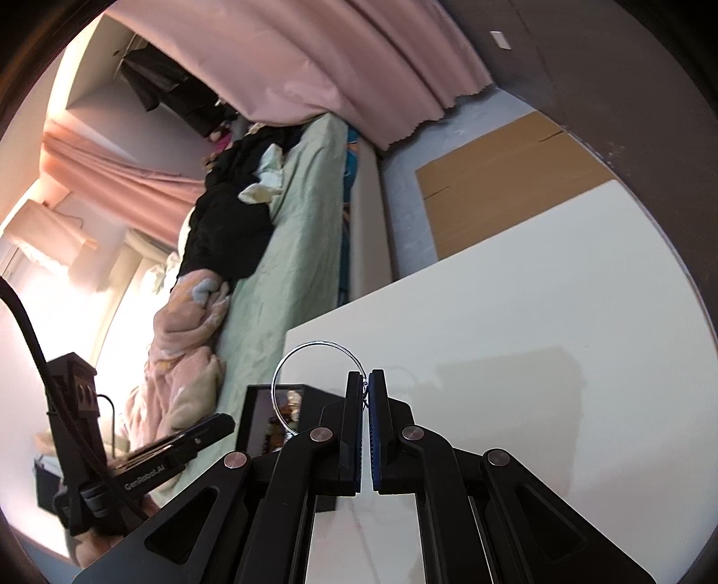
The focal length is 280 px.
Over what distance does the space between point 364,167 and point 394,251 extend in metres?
0.377

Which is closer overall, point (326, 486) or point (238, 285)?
point (326, 486)

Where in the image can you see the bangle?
[314, 343]

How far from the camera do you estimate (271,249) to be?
1.925ft

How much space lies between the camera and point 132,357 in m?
1.446

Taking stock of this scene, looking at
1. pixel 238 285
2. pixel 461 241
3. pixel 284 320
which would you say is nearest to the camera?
pixel 284 320

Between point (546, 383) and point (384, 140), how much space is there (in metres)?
1.433

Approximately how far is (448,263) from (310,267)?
1.040 ft

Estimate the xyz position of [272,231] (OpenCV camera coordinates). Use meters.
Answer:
(-0.225, -0.195, 0.647)

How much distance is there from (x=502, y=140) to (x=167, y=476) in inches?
50.55

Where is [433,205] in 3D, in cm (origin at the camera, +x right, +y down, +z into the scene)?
(26.7, -39.2, 97.4)

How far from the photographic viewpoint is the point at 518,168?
2.510 ft

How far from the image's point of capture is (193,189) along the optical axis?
1496 mm

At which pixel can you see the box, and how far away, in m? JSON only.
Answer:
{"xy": [258, 418], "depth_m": 0.277}

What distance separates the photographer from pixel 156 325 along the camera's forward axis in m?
0.490

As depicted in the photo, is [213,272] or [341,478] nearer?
[341,478]

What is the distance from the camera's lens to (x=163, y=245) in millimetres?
1865

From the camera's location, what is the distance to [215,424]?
0.183 m

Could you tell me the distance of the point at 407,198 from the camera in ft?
3.602
